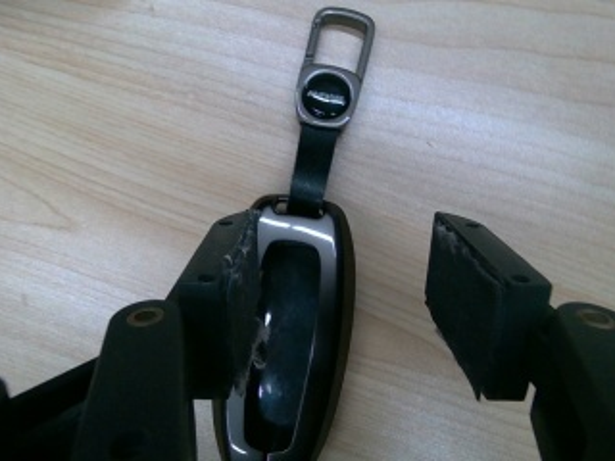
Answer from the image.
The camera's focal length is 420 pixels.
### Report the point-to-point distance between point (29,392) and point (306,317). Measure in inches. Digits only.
3.0

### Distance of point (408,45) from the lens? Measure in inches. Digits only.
5.6

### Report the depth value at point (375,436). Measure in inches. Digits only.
5.4

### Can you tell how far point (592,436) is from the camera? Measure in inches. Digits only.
2.1

